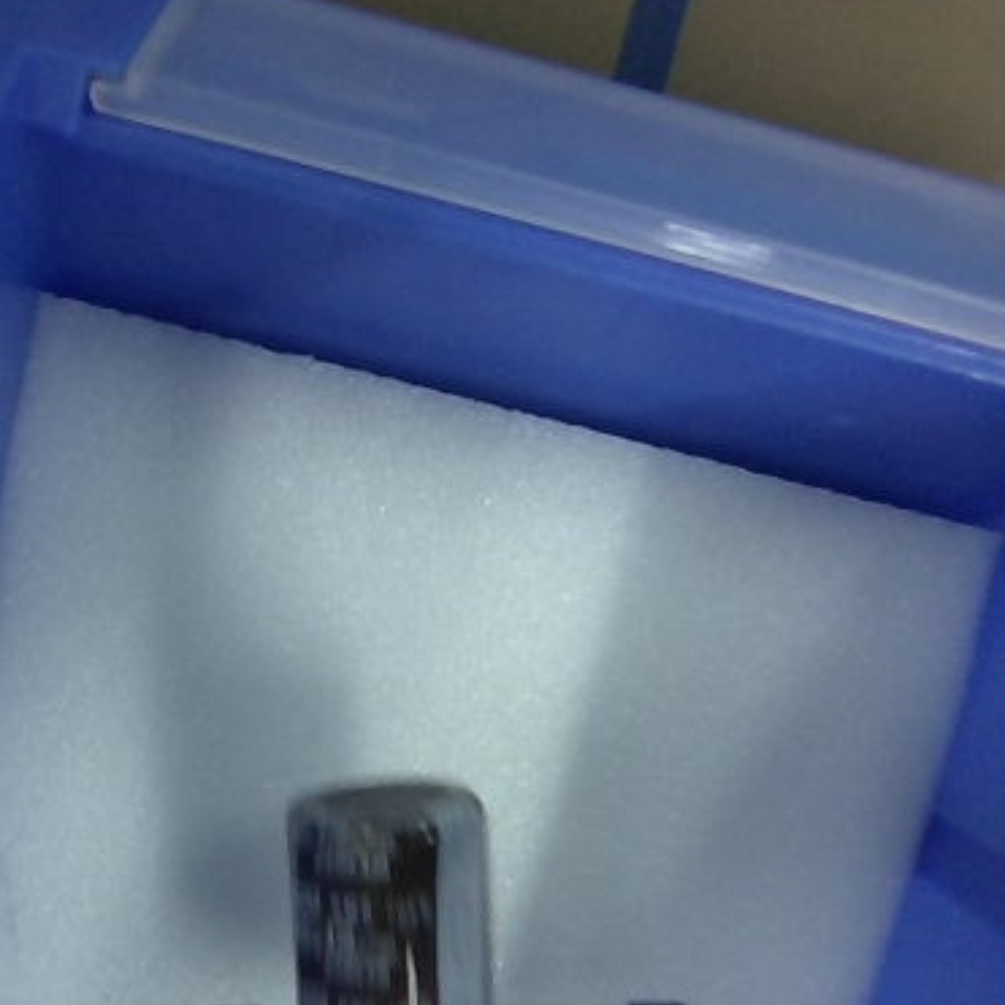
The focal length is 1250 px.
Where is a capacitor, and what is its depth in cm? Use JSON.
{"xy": [388, 860], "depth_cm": 18.3}
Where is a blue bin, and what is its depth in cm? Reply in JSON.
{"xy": [851, 323], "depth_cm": 17.6}
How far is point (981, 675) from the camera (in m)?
0.226
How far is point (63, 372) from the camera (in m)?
0.211
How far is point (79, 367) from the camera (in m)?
0.211
